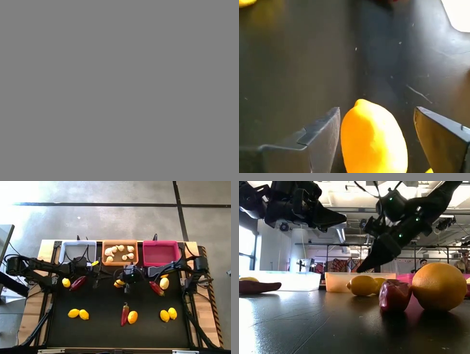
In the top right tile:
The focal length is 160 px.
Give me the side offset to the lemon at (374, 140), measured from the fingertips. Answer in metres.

0.004 m left

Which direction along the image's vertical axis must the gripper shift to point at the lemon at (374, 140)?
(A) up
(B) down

(B) down

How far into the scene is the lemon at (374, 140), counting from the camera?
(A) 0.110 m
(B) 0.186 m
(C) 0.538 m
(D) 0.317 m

(A) 0.110 m

